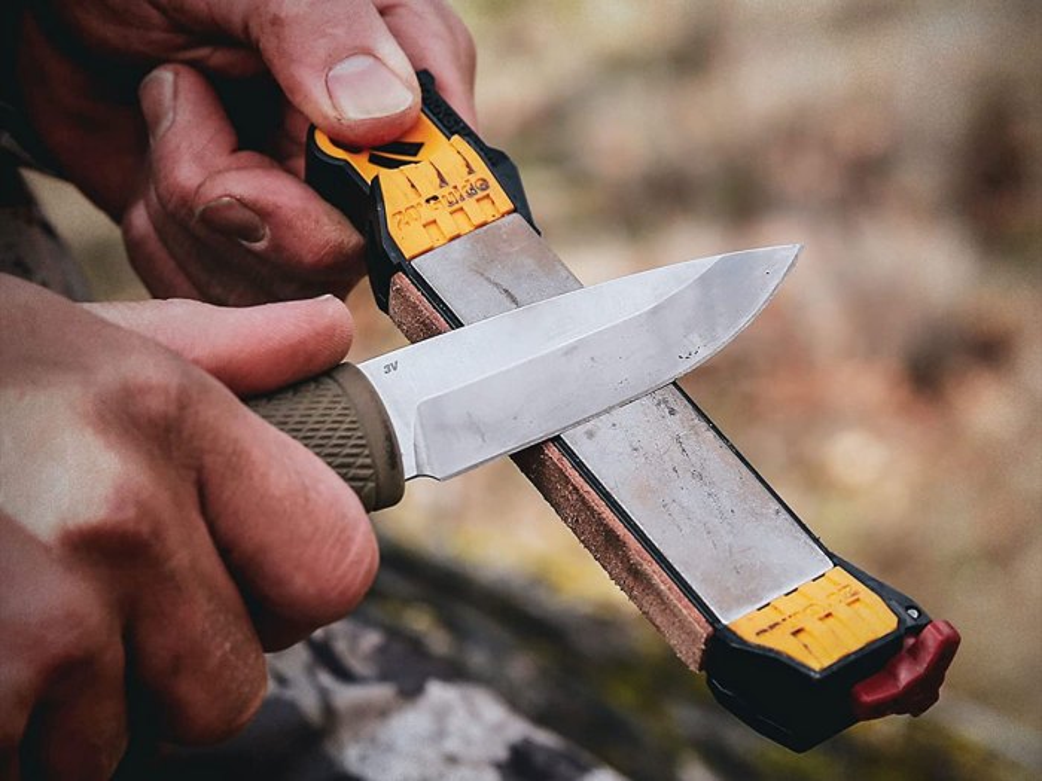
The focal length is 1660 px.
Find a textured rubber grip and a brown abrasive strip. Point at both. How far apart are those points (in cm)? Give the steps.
Textured rubber grip: at (341, 430), depth ≈ 33.3 cm
Brown abrasive strip: at (582, 509), depth ≈ 35.3 cm
Difference in the image plane ≈ 5.2 cm
Depth difference = 35.3 - 33.3 = 2.0 cm
Total distance = sqrt(difference in the image plane^2 + depth difference^2) = sqrt(5.2^2 + 2.0^2) = 5.6 cm
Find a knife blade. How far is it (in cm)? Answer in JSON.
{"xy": [523, 371], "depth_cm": 35.2}
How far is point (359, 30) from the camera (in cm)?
42.9
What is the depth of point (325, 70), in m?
0.423
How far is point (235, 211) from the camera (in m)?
0.451
